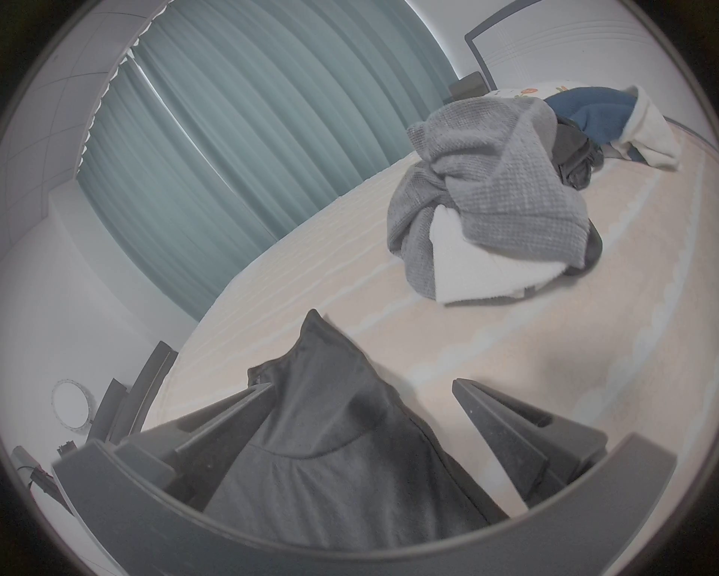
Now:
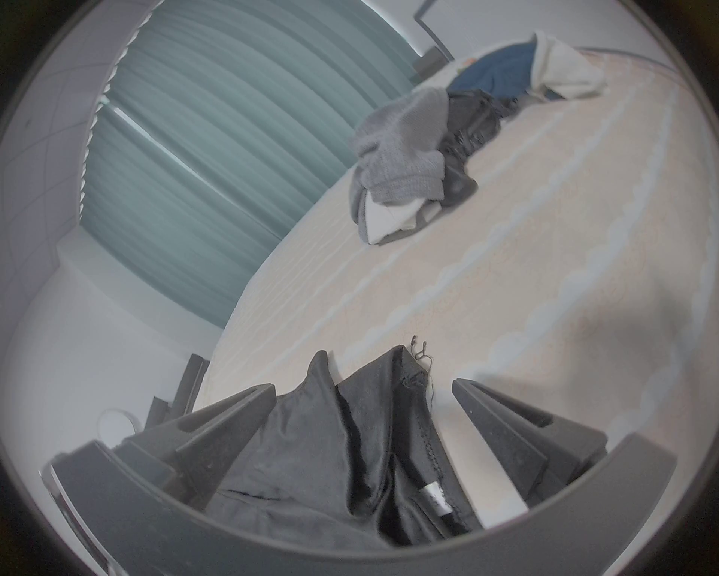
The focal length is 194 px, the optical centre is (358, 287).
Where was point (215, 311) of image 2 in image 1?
[194, 301]
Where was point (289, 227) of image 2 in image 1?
[288, 229]
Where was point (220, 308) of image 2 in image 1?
[200, 300]
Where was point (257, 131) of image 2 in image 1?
[276, 120]
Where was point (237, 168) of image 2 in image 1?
[246, 155]
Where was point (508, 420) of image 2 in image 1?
on the gripper
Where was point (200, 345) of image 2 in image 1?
[171, 335]
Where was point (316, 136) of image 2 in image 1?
[338, 139]
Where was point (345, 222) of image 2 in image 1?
[368, 244]
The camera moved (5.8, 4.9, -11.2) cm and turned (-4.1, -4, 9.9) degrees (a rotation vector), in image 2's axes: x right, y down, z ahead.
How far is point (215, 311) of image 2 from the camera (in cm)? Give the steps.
In image 1: (194, 301)
Lens distortion: too large to triangulate
Estimated depth ~ 202.6 cm
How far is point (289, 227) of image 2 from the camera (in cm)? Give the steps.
In image 1: (288, 229)
Lens distortion: small
Corrected for the turn = (288, 229) rotated by (4.1, 4, -9.9) degrees = (292, 227)
Shift in x = 292 - 289 = 3 px, too small to triangulate
Estimated depth ~ 148.9 cm
